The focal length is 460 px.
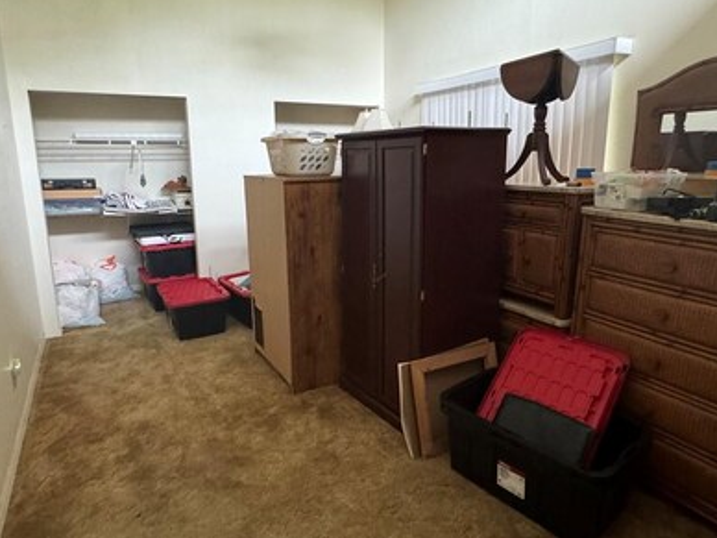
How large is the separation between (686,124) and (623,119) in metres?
0.39

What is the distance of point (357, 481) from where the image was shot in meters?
2.01

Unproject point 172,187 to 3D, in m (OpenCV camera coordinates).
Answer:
(-1.74, -0.77, 4.27)

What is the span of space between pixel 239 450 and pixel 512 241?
1669 mm

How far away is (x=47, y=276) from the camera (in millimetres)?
3516

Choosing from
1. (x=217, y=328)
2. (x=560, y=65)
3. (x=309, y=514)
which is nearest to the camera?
(x=309, y=514)

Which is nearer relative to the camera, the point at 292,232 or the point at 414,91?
the point at 292,232

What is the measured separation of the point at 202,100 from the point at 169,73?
0.32m

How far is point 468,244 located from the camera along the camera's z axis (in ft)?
7.20

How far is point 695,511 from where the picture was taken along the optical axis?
1.76 metres

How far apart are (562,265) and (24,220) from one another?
3.53 meters

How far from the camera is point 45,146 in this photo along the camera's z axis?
12.4 feet

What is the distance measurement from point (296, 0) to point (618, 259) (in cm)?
363

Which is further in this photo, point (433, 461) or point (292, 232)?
point (292, 232)

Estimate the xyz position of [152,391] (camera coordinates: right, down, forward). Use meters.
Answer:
(-1.23, 0.72, 2.74)

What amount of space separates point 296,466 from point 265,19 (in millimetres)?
3655

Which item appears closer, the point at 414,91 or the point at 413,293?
the point at 413,293

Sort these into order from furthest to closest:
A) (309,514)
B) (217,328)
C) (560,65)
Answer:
(217,328)
(560,65)
(309,514)

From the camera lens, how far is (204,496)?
1.92m

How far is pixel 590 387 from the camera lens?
1.82 metres

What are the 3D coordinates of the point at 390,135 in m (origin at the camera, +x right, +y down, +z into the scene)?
(0.14, -0.60, 2.07)

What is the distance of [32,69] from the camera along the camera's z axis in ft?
10.6

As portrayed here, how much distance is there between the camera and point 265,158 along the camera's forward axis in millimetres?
4252
